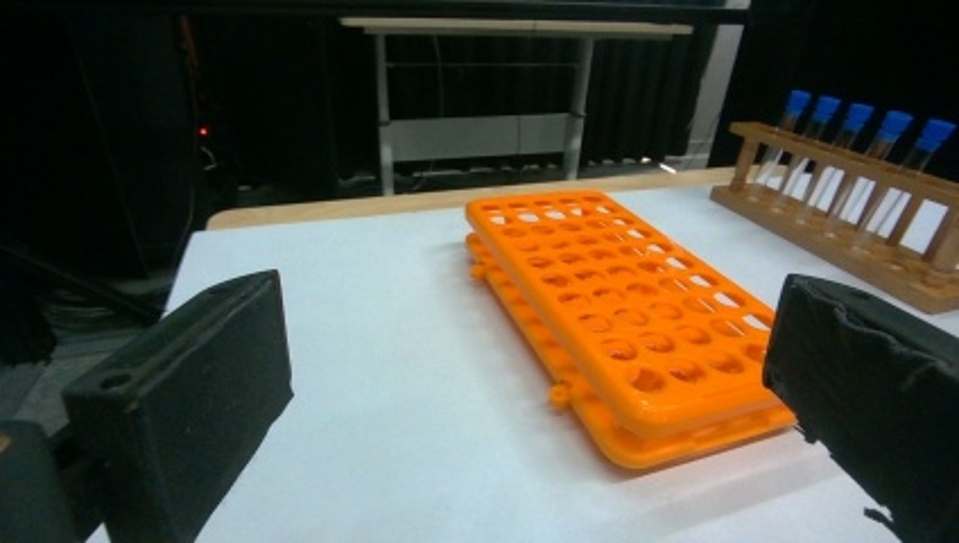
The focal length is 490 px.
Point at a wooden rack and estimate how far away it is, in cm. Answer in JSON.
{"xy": [914, 274], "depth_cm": 38.9}
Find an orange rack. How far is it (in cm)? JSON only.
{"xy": [643, 331], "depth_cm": 25.3}
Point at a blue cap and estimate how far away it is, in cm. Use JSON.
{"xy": [896, 118], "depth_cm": 38.8}
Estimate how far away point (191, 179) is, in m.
1.353
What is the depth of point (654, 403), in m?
0.208
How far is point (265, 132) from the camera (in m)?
1.804
